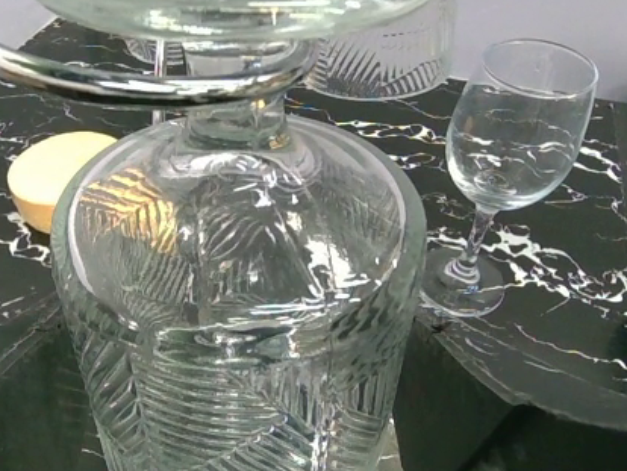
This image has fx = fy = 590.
i need the depth for the spot at (120,389)
Answer:
Somewhere near 99 millimetres.
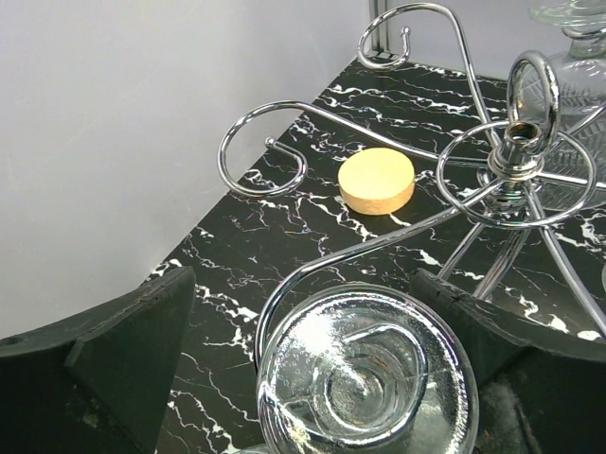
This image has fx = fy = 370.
i need the depth for the spot at (513,287)
Answer:
Somewhere near 438 millimetres.
